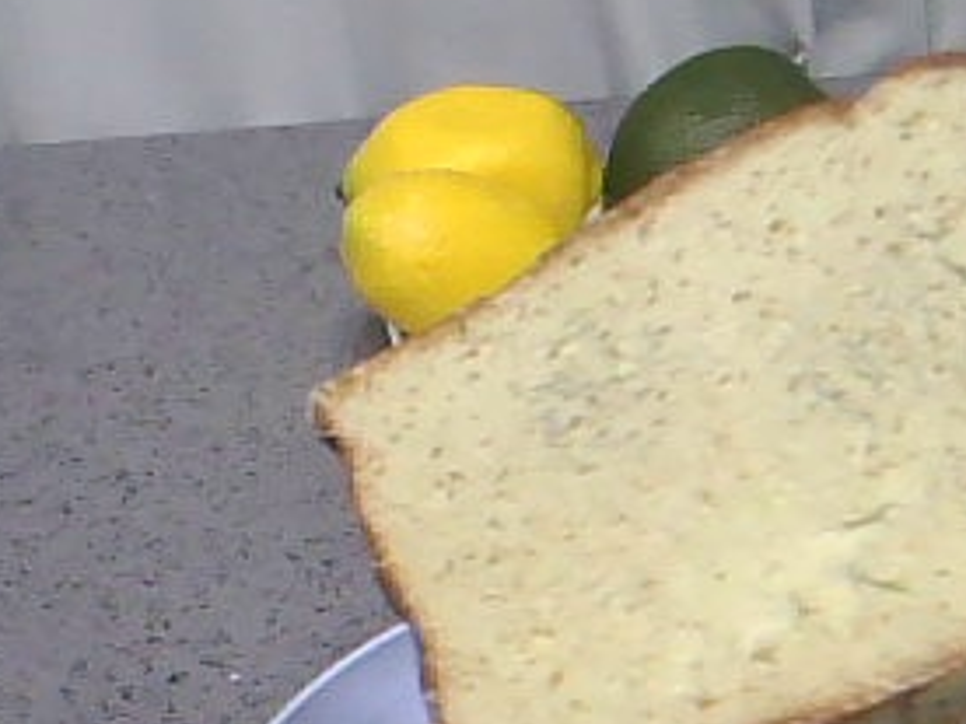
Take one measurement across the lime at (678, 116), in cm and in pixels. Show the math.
True size ≈ 7.1 cm
Edges: (609, 151), (791, 60)
Size in pixels = sqrt((791 - 609)^2 + (151 - 60)^2) = 203 px
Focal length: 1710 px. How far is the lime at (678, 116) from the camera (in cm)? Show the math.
Distance from the camera = focal length * true size / size in pixels = 1710 * 7.1 / 203 = 59.8 cm
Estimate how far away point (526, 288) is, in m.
0.32
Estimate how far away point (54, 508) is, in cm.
51.3
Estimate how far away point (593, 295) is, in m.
0.31
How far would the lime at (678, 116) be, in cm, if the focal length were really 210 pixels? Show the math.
Distance from the camera = focal length * true size / size in pixels = 210 * 7.1 / 203 = 7.3 cm
